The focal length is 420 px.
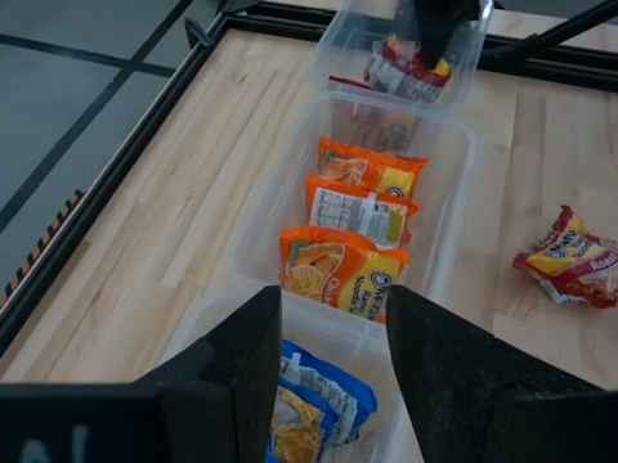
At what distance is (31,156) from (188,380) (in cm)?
219.7

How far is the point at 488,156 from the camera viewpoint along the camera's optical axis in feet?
2.012

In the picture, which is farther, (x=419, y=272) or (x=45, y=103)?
(x=45, y=103)

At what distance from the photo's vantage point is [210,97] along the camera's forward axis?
0.697 meters

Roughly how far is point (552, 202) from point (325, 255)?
362mm

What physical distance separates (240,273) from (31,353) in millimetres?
302

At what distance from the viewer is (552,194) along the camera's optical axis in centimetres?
57.5

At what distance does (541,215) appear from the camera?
1.830ft

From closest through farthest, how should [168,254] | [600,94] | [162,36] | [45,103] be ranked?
[168,254]
[600,94]
[45,103]
[162,36]

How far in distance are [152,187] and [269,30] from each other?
39.4 centimetres

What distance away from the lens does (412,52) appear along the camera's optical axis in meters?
0.492

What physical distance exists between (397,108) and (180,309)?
1.142 ft

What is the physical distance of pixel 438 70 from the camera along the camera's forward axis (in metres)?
0.491

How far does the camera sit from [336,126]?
0.512m

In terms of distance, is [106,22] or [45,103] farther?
[106,22]

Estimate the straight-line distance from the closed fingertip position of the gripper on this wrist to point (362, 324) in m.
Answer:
0.240

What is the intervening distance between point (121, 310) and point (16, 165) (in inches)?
68.75

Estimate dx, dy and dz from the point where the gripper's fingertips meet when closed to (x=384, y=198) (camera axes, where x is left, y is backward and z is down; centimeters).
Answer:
(-7.1, -33.3, -5.5)

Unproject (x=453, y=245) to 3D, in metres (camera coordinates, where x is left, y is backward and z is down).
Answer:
(-0.128, -0.372, 0.012)

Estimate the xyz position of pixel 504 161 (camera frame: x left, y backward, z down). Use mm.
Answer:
(-282, -608, -102)

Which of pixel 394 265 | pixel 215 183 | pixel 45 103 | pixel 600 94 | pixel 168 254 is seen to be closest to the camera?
pixel 394 265

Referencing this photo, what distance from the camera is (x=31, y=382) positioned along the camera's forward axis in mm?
455

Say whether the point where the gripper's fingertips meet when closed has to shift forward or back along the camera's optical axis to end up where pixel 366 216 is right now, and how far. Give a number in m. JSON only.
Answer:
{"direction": "forward", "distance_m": 0.337}

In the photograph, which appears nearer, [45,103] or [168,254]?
[168,254]

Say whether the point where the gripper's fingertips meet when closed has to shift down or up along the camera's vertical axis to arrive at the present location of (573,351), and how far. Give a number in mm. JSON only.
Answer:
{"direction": "down", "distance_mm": 113}

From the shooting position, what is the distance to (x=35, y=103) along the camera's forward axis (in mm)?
2021

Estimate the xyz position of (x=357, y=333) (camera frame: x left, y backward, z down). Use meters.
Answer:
(-0.039, -0.340, 0.084)
